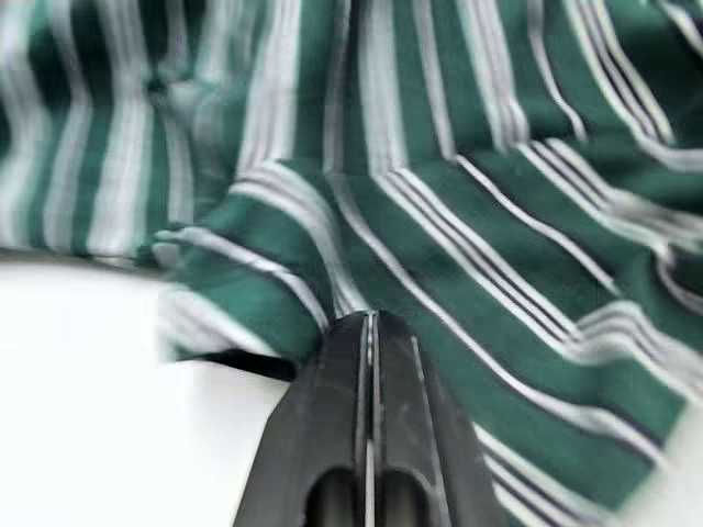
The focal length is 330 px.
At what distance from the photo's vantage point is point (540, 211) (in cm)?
11.5

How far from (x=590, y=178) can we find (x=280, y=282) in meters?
0.12

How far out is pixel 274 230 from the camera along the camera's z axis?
8.7 centimetres

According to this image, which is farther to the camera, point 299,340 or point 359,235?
point 359,235

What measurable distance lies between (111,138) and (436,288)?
5.56 inches

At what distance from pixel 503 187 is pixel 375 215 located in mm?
46

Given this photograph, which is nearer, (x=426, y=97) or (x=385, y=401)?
(x=385, y=401)

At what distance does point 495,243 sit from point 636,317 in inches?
2.39

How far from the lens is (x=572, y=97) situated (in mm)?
123

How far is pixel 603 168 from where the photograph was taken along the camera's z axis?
120mm

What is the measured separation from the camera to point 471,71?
0.13 metres

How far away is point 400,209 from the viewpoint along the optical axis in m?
0.12

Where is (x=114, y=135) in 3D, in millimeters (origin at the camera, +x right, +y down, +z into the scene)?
(-98, -61, 134)

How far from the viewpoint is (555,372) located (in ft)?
0.37

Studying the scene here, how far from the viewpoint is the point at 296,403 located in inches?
2.34

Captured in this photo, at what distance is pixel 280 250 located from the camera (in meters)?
0.08

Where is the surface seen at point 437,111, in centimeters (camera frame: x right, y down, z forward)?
(3.0, -6.7, 12.6)

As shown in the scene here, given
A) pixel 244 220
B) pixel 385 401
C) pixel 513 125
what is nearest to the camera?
pixel 385 401

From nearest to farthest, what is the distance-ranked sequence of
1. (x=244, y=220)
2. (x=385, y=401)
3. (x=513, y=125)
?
1. (x=385, y=401)
2. (x=244, y=220)
3. (x=513, y=125)

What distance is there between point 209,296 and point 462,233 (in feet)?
0.27

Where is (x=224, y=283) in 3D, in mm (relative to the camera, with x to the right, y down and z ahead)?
(-32, -1, 78)

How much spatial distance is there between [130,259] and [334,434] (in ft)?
0.35

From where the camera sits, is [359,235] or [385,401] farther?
[359,235]
